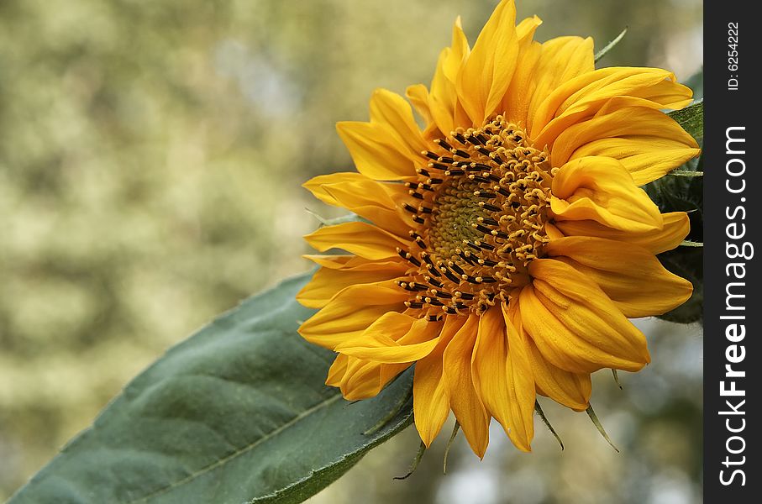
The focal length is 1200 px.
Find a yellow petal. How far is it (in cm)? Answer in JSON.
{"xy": [628, 142], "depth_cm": 35.6}
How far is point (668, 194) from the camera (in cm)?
37.9
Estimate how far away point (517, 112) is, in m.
0.399
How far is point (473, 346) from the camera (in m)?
0.367
